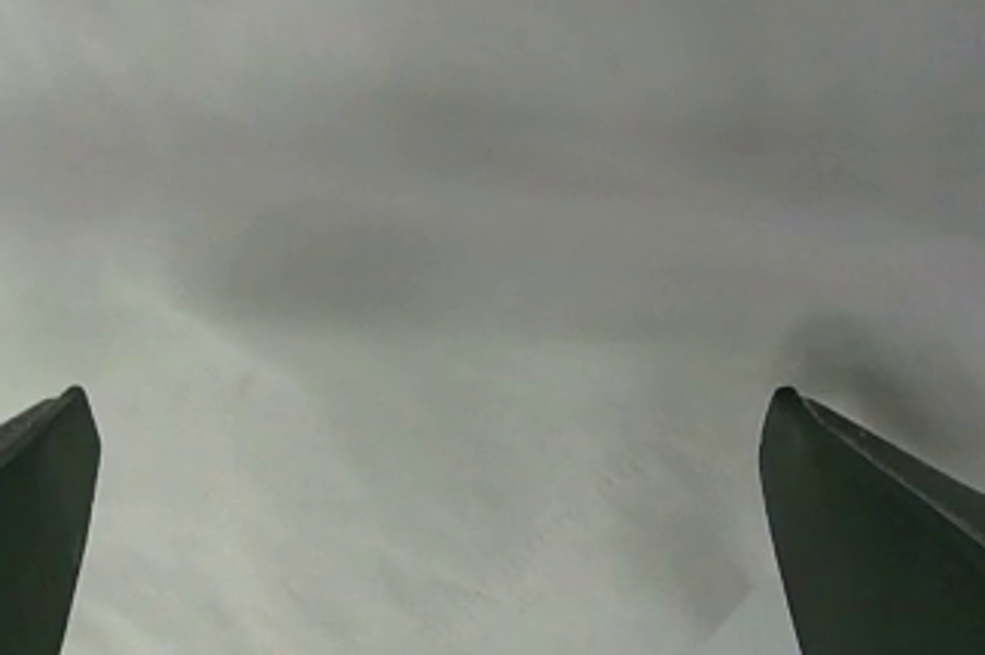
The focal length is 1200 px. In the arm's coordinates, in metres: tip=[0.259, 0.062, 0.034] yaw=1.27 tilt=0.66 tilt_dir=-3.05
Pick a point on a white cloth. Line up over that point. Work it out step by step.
White cloth: at (428, 13)
Going straight down, the gripper lands at: (474, 362)
Offset right in the picture ~ -0.006 m
Offset up in the picture ~ 0.049 m
Picture right, in the arm's axes = (cos(yaw), sin(yaw)) = (cos(1.27), sin(1.27)) = (0.296, 0.955)
Picture up, in the arm's axes = (-sin(yaw), cos(yaw)) = (-0.955, 0.296)
Move = offset right * picture right + offset up * picture up = -0.006 * (0.296, 0.955) + 0.049 * (-0.955, 0.296) = (-0.049, 0.009) m
Target = tip + move = (0.259, 0.062) + (-0.049, 0.009) = (0.210, 0.071) m
Length of the move = sqrt((-0.049)**2 + 0.009**2) = 0.050 m
Lined up already (within 0.02 m)? 0.050 >= 0.02, so no
